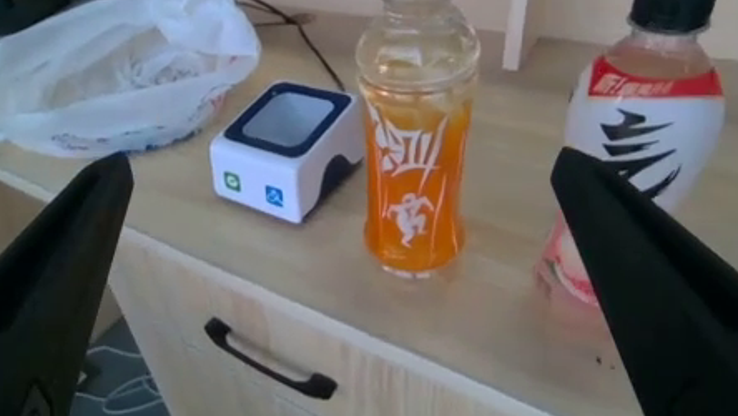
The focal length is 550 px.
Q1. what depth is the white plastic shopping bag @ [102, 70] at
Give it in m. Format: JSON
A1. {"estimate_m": 0.668}

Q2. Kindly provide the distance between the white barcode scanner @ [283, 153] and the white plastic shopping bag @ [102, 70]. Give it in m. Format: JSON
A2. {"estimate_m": 0.402}

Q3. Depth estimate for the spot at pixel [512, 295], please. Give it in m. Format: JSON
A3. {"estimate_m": 0.380}

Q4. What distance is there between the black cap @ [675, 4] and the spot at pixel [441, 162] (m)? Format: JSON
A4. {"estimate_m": 0.136}

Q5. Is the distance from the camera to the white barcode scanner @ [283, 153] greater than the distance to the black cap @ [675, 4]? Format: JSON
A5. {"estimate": true}

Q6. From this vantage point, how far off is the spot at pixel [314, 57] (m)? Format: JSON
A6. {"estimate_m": 0.683}

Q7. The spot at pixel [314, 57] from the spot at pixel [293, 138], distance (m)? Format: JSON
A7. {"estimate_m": 0.275}

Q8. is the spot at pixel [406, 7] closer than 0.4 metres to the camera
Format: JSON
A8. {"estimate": true}

